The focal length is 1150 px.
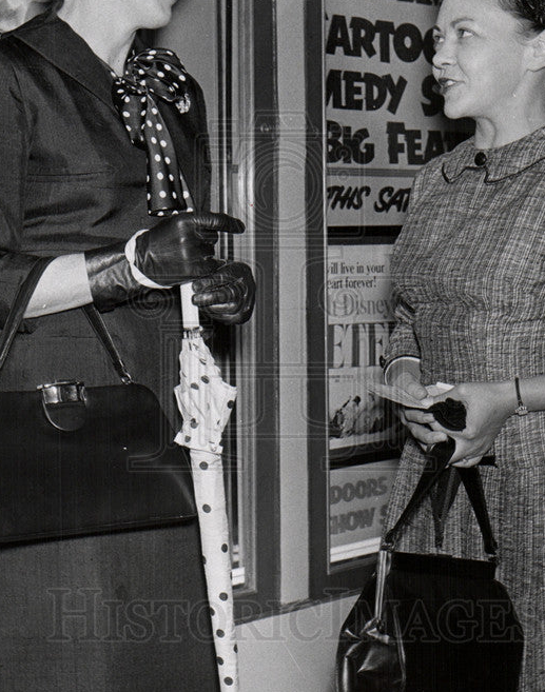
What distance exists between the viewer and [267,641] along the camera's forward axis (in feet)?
8.25

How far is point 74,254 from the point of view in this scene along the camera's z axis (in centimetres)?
190

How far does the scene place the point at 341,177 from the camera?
254cm

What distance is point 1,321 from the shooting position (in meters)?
1.87

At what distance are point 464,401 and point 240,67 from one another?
2.90 feet

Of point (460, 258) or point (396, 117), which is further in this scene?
point (396, 117)

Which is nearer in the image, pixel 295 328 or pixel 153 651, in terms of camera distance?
pixel 153 651

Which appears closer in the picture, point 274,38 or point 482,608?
point 482,608

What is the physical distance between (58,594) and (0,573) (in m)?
0.10

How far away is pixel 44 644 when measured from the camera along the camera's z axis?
1.97 m

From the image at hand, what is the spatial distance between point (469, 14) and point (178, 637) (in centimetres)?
122

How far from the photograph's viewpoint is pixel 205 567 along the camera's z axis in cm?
209

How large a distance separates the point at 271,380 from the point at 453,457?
0.59 m

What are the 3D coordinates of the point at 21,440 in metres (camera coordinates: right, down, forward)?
(-0.40, 0.15, 1.83)

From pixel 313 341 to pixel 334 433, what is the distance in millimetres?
226

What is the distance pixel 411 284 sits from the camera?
82.8 inches

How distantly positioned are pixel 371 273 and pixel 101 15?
0.90 metres

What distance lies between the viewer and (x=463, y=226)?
205 centimetres

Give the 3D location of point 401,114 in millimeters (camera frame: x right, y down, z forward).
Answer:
(296, -533, 2623)

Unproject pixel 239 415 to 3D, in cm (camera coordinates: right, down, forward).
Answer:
(-7, 15, 245)

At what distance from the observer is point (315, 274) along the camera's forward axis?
98.8 inches
